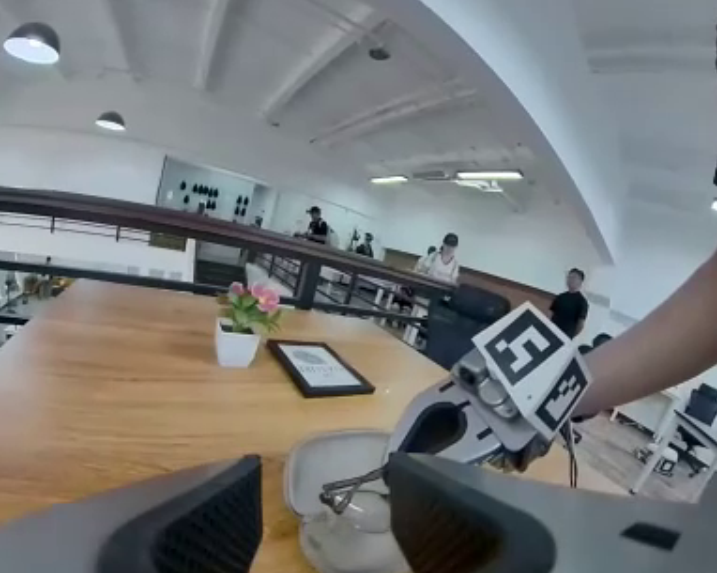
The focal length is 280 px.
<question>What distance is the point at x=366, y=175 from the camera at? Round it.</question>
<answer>I'd say 237 inches.</answer>
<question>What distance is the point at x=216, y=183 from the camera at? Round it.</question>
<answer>I'd say 192 inches.</answer>
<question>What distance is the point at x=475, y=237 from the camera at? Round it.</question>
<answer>I'd say 210 inches.</answer>
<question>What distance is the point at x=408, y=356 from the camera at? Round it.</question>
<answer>I'd say 33 inches.</answer>
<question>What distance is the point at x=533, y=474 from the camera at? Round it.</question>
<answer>I'd say 15 inches.</answer>
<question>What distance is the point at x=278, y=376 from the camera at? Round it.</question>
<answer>I'd say 18 inches.</answer>
